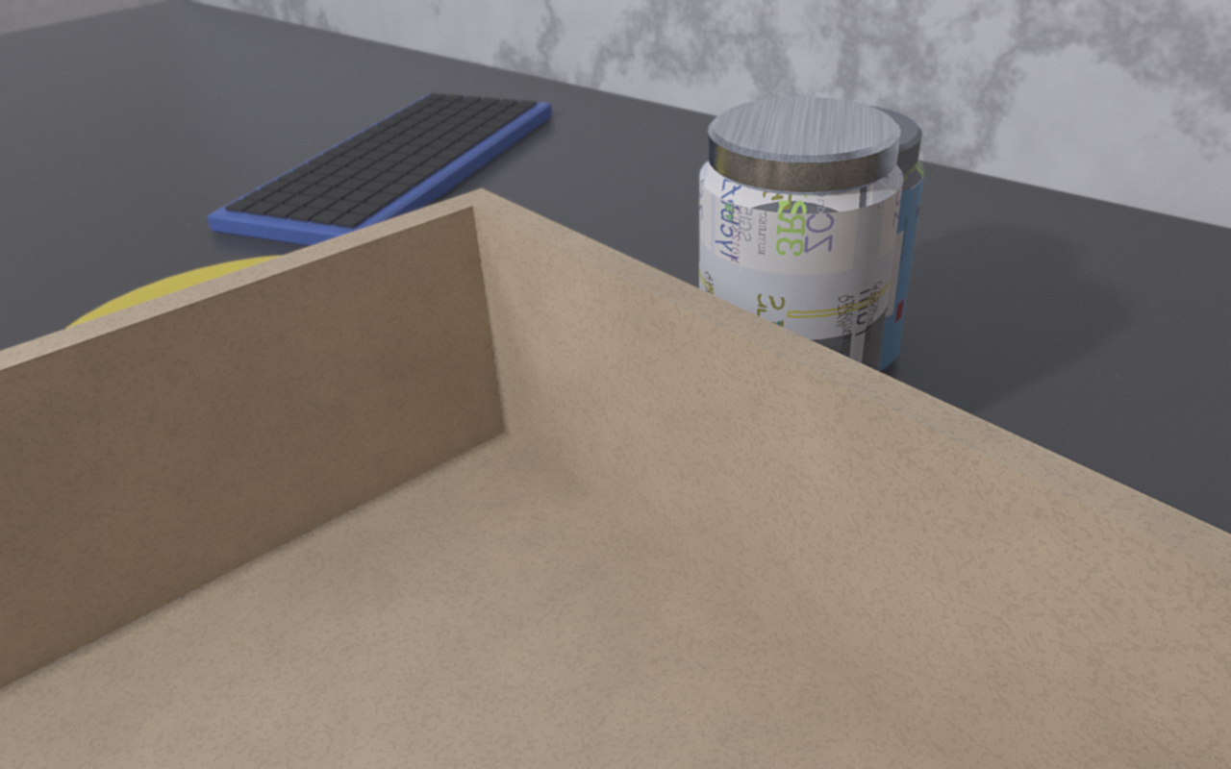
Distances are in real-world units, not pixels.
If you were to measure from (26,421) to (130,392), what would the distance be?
0.032 metres

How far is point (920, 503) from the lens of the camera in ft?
0.860

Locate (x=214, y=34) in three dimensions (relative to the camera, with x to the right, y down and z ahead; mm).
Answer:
(-519, -454, 1217)

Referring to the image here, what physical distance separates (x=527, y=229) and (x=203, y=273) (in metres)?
0.317

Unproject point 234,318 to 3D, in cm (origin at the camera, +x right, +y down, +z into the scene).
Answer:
(-13.8, -2.4, 34.1)

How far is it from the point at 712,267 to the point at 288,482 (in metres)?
0.193

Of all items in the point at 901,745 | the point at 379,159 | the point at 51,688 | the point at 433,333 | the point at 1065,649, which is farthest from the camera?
the point at 379,159

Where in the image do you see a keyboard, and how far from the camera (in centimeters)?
(382, 169), 72.4 centimeters

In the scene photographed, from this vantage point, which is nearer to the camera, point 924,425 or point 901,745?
point 924,425

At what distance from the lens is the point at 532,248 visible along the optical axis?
368mm

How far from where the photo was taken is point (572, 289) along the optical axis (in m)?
0.357

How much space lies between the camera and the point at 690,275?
590 mm

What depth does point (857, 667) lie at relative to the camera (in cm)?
31.4

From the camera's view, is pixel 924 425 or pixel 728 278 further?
pixel 728 278

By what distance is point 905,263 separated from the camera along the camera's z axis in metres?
0.454

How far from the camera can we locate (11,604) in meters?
0.329

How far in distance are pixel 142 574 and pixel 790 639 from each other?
0.244 m

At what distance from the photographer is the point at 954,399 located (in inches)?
18.33
